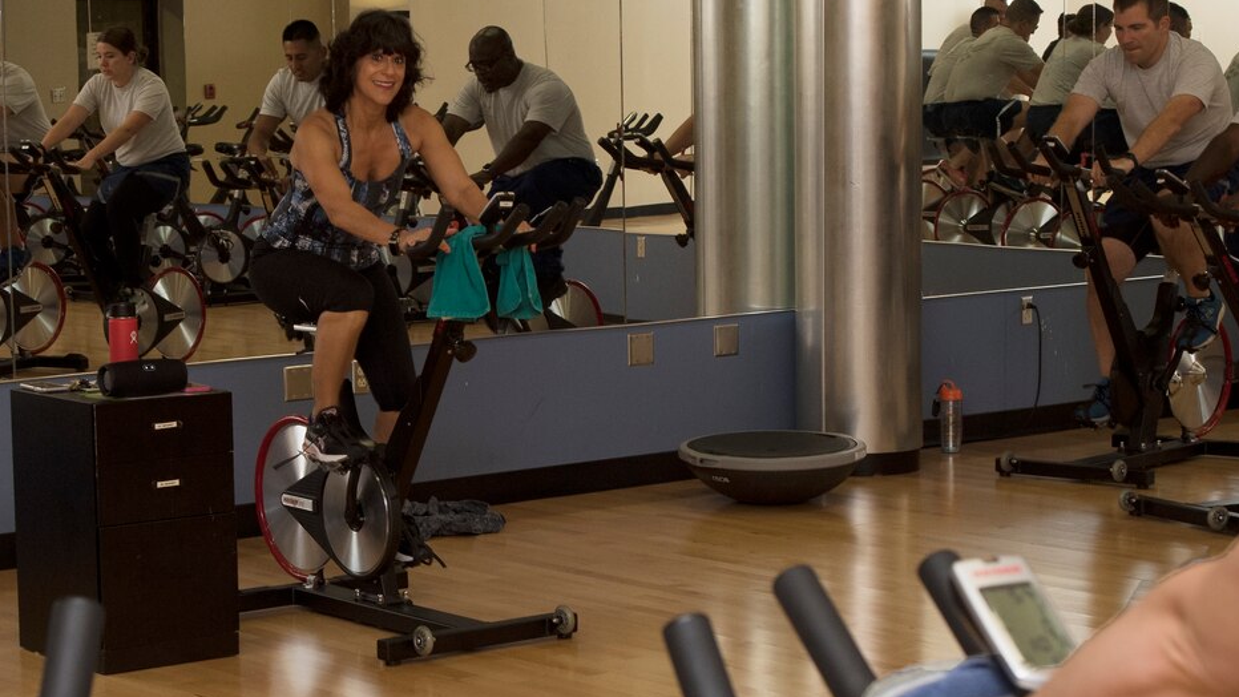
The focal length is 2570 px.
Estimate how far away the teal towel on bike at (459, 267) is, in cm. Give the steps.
Endpoints: (469, 225), (468, 321)
Real size: about 28.1 cm
Apparent size = sqrt((469 - 468)^2 + (321 - 225)^2) = 96 px
Distance from the camera = focal length * real size / apparent size = 2570 * 28.1 / 96 = 752.3 cm
